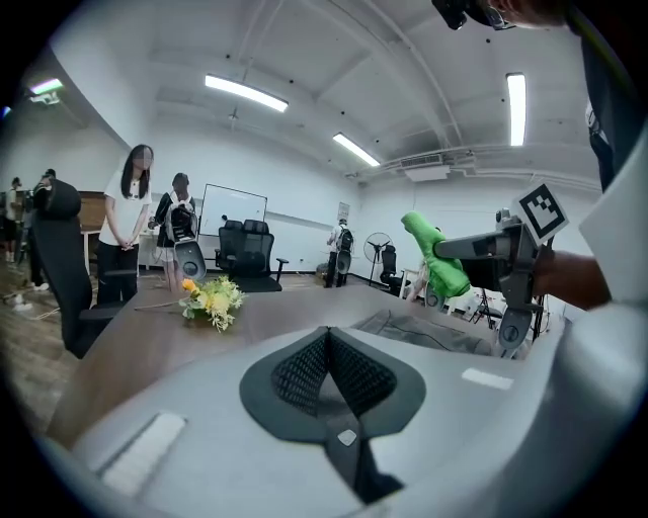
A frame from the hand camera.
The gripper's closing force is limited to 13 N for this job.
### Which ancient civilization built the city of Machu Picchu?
The Inca civilization built Machu Picchu.

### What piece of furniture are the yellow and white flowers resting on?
A brown table

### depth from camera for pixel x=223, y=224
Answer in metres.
Relative to the camera, pixel x=223, y=224 sits at a depth of 2.4 metres.

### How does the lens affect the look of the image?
Fisheye distortion with dark corners

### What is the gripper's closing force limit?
The closing force limit is 13 N.

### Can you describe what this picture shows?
A wide-angle view of a white-walled office with a flower arrangement on a table, black chairs, several people standing around, and a gripper holding a green object.

